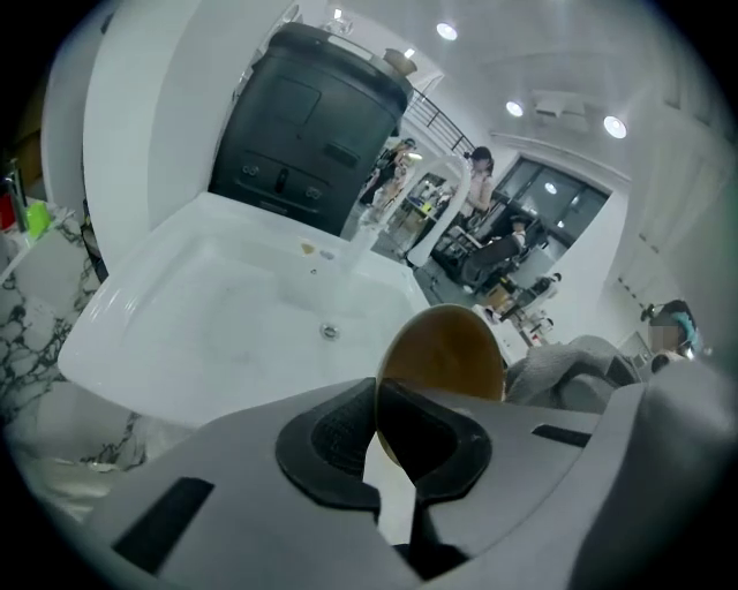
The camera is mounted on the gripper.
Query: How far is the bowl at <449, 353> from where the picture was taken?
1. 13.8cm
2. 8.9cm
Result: 1
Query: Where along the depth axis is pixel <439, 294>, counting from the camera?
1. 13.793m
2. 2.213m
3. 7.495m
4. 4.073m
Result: 2
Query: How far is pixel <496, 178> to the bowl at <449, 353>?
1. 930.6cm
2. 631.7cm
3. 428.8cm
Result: 2
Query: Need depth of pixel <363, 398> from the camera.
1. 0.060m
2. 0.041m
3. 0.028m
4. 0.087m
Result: 4
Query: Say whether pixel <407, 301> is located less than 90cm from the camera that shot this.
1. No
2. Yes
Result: 2
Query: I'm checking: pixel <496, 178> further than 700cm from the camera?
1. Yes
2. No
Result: 2
